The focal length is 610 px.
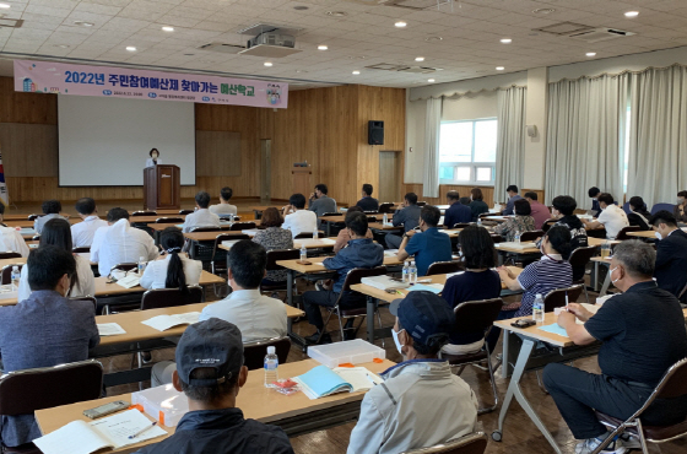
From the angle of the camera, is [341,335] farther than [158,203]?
No

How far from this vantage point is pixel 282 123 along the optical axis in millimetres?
19491

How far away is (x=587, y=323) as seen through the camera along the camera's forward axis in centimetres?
313

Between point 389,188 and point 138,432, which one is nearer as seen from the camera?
point 138,432

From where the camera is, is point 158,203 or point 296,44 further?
point 158,203

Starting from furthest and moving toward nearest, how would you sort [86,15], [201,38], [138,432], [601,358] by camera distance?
[201,38] → [86,15] → [601,358] → [138,432]

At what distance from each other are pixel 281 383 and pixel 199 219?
19.5 ft

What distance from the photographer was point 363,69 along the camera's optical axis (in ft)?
46.6

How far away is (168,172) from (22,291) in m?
10.8

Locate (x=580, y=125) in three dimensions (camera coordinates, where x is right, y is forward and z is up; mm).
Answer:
(5159, 13369, 2198)

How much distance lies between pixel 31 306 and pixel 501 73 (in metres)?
13.8

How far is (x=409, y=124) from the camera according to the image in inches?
709

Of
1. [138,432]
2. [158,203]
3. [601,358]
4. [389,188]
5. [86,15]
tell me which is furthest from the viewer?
[389,188]

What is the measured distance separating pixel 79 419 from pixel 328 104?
1610 cm

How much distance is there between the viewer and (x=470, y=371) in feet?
16.8

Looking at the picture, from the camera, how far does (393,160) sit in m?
18.4

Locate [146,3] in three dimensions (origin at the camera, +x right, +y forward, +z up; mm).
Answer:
(-2683, 8334, 3049)

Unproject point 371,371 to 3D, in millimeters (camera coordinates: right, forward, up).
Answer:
(132, 2906, -689)

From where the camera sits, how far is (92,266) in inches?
242

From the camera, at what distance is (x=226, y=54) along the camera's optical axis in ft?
39.8

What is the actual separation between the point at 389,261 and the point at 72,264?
11.8 feet

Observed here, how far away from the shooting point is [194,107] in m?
19.1

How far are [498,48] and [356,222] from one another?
7.49 m
